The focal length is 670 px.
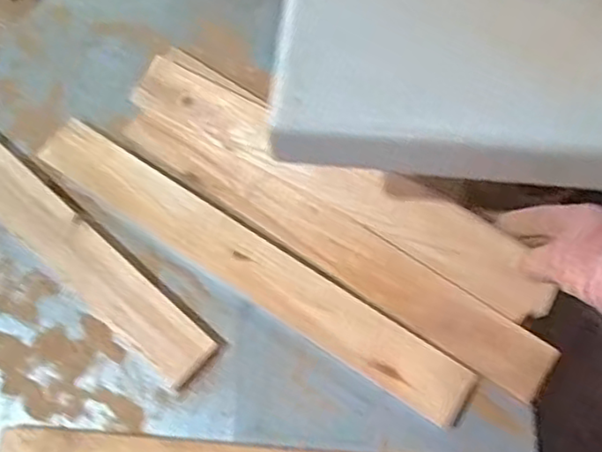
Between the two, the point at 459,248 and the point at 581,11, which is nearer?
the point at 581,11

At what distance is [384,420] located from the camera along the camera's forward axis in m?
0.648

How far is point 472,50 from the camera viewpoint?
0.499 meters

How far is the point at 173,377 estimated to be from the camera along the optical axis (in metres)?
0.648

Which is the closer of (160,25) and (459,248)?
(459,248)

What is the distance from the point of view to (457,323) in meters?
0.660

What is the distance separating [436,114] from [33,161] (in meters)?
0.470

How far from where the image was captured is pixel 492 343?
2.135 ft

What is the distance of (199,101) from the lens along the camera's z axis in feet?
2.372

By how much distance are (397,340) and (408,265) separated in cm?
7.7

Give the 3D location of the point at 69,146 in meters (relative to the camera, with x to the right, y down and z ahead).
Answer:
(-0.251, -0.086, 0.730)

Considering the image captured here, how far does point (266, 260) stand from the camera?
68.6 centimetres

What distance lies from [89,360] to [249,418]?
17.2 centimetres

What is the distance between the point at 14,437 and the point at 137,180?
0.279m

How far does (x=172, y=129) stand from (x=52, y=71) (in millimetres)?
176

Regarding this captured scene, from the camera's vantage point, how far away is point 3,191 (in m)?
0.714

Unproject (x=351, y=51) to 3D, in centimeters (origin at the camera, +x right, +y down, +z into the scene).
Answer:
(3.7, -12.9, 49.7)

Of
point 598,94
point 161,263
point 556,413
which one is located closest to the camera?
point 598,94

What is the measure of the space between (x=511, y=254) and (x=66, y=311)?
1.469ft

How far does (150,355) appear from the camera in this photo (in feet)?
2.152

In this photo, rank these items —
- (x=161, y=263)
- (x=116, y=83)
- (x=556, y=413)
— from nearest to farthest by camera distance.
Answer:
(x=161, y=263) < (x=116, y=83) < (x=556, y=413)

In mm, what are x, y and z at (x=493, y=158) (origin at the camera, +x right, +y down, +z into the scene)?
(135, -47, 472)

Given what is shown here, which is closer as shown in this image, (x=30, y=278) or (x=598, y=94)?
(x=598, y=94)
